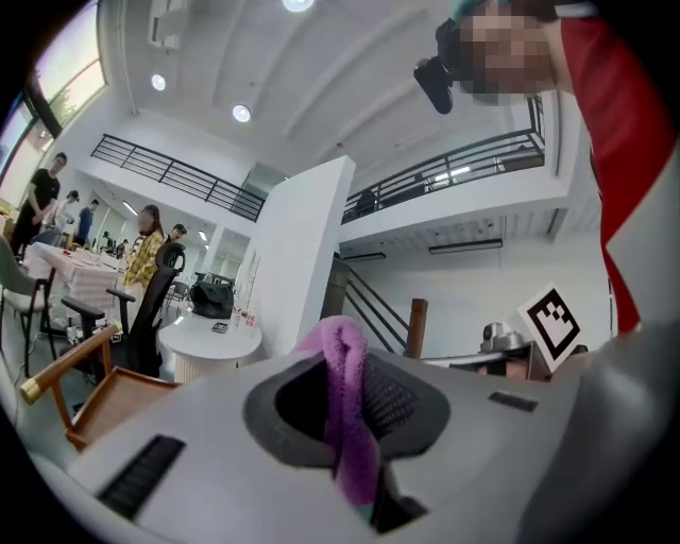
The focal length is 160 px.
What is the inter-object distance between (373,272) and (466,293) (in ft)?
6.698

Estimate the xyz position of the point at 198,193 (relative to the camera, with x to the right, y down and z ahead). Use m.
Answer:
(-3.509, -1.948, 2.963)

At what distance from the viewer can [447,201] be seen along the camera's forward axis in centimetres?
168.7

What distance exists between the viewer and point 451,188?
1.681 metres

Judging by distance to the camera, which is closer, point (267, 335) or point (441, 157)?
point (267, 335)

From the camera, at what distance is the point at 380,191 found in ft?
9.940

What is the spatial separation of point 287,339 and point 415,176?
3094 millimetres

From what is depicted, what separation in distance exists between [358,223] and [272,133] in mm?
4139

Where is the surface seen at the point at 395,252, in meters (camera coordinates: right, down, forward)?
(1.260, -0.450, 3.482)

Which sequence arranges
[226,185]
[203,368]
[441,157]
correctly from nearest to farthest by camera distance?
[203,368]
[441,157]
[226,185]

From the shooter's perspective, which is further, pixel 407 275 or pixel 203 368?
pixel 407 275

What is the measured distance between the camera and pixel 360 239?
283.0cm

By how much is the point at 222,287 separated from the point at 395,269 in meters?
3.122

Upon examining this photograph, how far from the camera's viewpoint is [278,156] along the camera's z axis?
4.358 metres

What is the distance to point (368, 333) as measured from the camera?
315.6 centimetres

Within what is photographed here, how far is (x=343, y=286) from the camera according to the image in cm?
85.8

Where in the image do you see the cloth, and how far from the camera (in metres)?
[344,405], 0.087 metres

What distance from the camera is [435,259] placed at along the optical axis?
2784 mm
